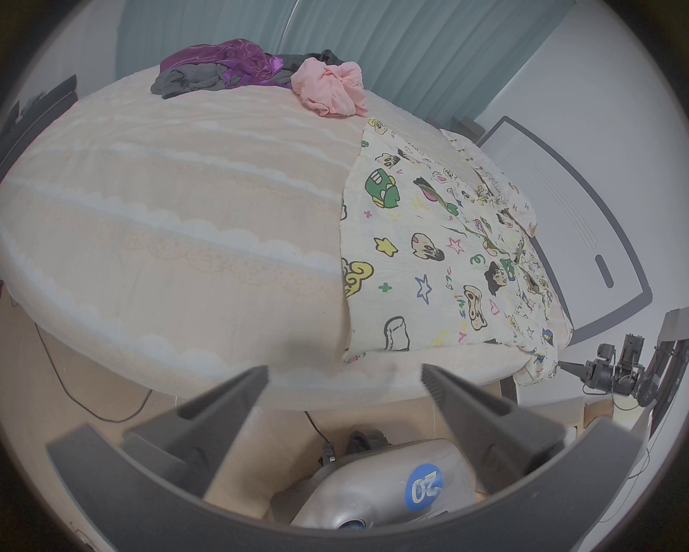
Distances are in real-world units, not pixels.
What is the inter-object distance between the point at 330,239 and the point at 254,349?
0.091 meters

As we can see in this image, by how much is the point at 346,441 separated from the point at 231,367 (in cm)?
53.2

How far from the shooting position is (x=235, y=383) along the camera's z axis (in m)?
0.070

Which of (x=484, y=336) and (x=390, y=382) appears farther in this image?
(x=484, y=336)

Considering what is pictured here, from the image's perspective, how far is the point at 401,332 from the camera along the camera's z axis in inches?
4.78

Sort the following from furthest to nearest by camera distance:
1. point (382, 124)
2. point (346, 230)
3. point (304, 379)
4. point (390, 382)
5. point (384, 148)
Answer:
point (382, 124), point (384, 148), point (346, 230), point (390, 382), point (304, 379)

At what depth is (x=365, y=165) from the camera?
0.595 feet

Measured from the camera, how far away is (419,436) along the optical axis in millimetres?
483

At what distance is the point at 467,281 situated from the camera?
0.182 meters

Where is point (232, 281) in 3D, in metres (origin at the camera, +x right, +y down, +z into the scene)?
(-0.064, 0.003, 0.098)

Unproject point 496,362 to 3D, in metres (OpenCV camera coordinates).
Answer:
(0.192, 0.109, 0.179)

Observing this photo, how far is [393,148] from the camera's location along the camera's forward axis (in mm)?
309

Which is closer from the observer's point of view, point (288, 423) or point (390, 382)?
point (390, 382)

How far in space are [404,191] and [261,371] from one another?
0.760 feet

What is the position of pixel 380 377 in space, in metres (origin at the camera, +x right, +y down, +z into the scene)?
(0.025, 0.070, 0.117)

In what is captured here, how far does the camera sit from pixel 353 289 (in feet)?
0.411

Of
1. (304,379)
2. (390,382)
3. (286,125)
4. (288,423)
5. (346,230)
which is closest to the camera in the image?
(304,379)

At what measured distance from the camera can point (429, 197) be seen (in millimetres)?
223

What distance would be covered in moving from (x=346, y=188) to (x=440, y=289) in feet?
0.430

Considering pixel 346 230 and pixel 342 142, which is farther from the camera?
pixel 342 142

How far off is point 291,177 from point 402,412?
27.08 inches

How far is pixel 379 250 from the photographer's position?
0.485ft

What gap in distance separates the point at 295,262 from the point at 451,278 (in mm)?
149
